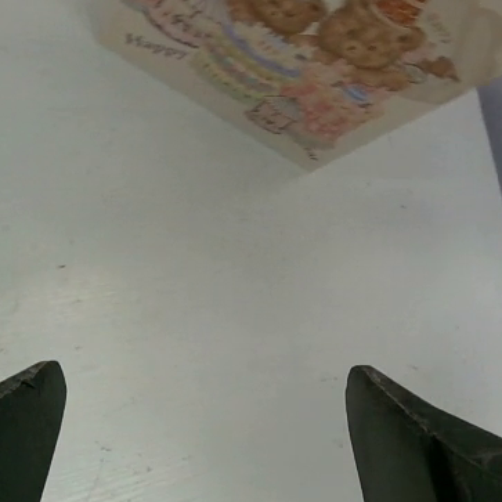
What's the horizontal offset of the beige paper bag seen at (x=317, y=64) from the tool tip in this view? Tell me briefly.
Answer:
That's 2.6 inches right.
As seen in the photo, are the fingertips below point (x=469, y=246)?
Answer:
Yes.
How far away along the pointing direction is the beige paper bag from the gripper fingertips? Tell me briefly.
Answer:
Close to 10.9 inches.
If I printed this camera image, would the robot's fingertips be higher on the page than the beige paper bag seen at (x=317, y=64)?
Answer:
No.
